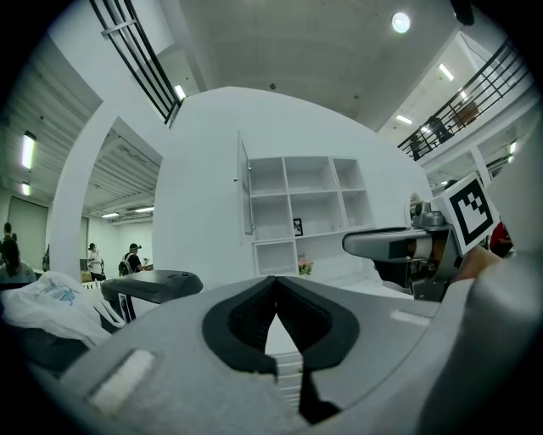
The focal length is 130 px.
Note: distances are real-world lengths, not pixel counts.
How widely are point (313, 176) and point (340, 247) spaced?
72.0 cm

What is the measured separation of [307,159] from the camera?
99.9 cm

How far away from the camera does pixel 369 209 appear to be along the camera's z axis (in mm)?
894

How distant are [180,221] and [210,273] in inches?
23.15

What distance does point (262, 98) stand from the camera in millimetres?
1406

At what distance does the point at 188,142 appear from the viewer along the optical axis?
1.253m

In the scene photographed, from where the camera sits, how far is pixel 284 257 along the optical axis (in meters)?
1.050

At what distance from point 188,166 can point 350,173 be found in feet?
5.463

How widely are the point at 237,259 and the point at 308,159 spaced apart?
1.043 meters

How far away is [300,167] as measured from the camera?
1.121 metres

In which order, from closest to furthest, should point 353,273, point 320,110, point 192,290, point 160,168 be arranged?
point 192,290
point 353,273
point 160,168
point 320,110

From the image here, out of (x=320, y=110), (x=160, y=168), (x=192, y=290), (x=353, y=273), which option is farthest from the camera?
(x=320, y=110)

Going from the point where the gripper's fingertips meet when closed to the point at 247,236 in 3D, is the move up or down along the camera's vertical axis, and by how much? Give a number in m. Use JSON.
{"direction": "down", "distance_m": 0.059}

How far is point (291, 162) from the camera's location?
1.032m

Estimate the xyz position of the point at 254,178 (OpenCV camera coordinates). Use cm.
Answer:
(-16.1, -34.1, 115.2)

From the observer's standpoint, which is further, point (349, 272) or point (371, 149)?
point (371, 149)

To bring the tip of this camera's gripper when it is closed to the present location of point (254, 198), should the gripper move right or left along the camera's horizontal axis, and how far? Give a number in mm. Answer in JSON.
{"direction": "left", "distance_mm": 140}

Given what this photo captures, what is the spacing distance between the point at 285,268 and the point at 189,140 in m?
1.767

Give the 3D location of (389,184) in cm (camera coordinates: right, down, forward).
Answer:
(140.4, -37.2, 120.5)

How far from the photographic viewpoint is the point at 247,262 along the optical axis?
41.10 inches

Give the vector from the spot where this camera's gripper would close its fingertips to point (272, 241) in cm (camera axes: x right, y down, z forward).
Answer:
(-0.5, 11.8, 71.7)

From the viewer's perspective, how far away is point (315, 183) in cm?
117.5

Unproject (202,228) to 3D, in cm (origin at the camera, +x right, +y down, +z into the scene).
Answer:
(-64.2, 12.3, 108.6)

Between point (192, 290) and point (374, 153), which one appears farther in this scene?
point (374, 153)

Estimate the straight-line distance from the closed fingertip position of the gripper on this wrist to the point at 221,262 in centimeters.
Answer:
109.4

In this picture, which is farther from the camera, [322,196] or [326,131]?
[326,131]

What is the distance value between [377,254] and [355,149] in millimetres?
1673
